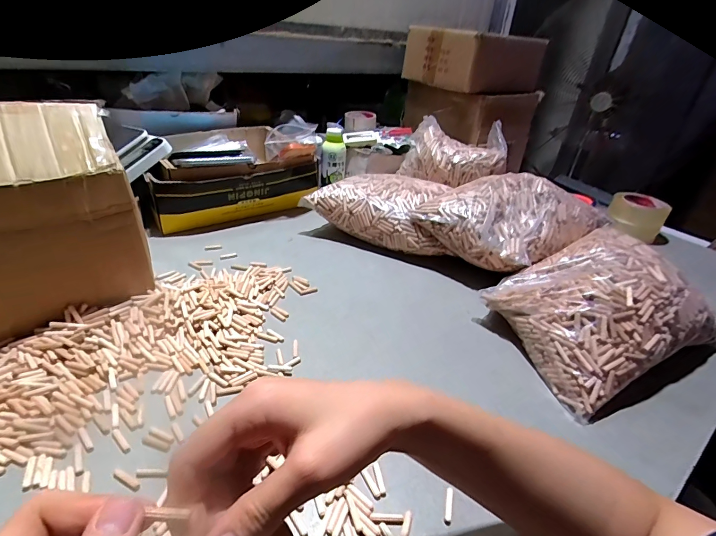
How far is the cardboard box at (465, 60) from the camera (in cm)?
110.4
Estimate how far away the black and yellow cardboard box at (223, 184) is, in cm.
82.1
